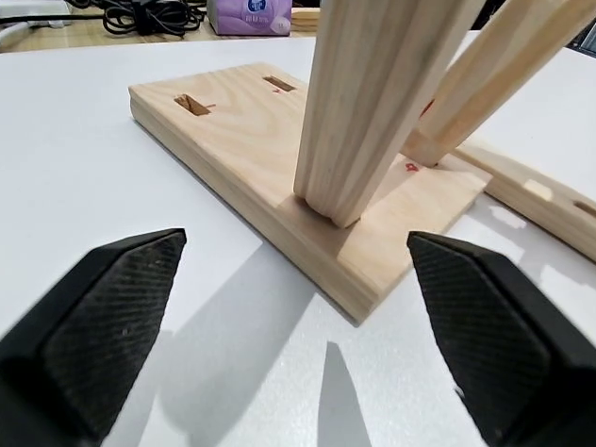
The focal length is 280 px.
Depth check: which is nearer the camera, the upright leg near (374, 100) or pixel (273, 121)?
Pretty sure it's the upright leg near (374, 100).
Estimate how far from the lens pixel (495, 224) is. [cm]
Around 20.9 centimeters.
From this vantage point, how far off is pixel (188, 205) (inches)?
Approximately 7.2 inches.
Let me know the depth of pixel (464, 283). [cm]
Maybe 6.8 centimeters.
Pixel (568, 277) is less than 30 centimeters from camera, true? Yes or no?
Yes.
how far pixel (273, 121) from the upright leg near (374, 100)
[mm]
approx 134 millimeters
